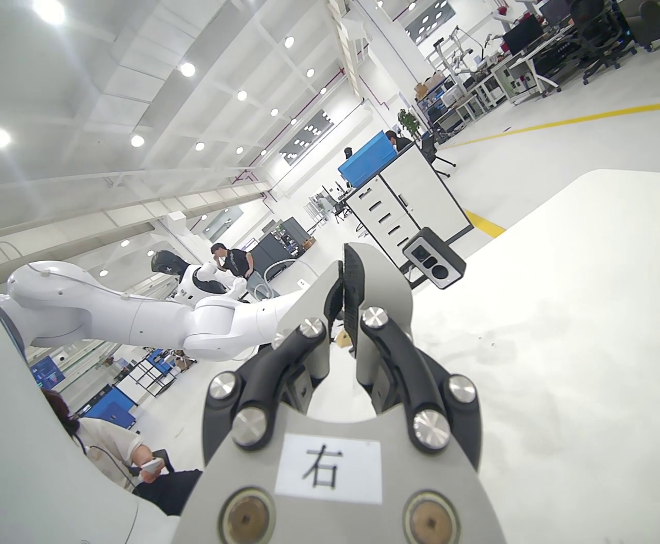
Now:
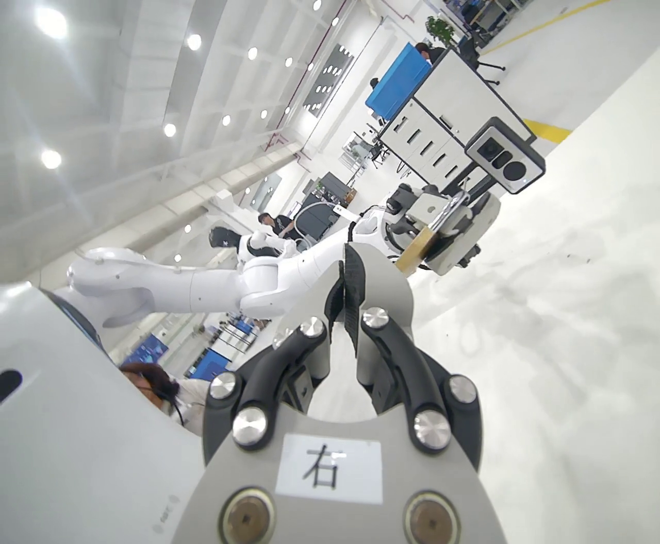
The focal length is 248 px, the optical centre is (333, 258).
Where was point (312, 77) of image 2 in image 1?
[293, 130]
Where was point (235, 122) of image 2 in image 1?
[208, 150]
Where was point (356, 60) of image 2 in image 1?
[335, 127]
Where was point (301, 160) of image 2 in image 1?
[267, 200]
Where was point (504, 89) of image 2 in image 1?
[452, 182]
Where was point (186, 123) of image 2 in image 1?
[157, 138]
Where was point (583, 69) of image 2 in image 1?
[515, 179]
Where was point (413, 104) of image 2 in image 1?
[378, 180]
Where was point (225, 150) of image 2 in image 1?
[191, 173]
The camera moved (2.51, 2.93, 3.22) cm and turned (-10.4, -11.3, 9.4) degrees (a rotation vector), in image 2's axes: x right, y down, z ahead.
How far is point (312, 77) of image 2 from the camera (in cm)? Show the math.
In image 1: (293, 130)
Lens distortion: small
Without the rotation = (293, 130) rotated by (10.4, 11.3, -9.4) degrees = (314, 76)
Shift in x = 314 − 312 = 2 px, too small to triangulate
Estimated depth ≈ 526.1 cm
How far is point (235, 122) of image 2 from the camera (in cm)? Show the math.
In image 1: (208, 150)
Lens distortion: small
Without the rotation = (208, 150) rotated by (10.4, 11.3, -9.4) degrees = (237, 123)
Shift in x = 237 − 235 = 2 px, too small to triangulate
Estimated depth ≈ 464.9 cm
